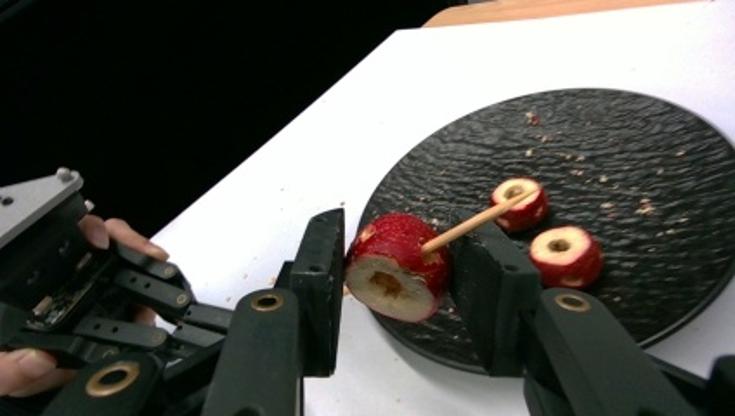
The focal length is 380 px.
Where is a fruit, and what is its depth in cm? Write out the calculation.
Location: (396, 278)
Edge pixels: (353, 243), (446, 289)
Size in pixels = sqrt((446 - 353)^2 + (289 - 243)^2) = 104 px
Actual size ≈ 2.6 cm
Depth = focal length * actual size / size in pixels = 380 * 2.6 / 104 = 9.5 cm
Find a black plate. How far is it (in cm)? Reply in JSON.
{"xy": [628, 160], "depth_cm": 21.0}
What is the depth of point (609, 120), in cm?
23.1
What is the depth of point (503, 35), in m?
0.412
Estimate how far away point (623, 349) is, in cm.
5.6
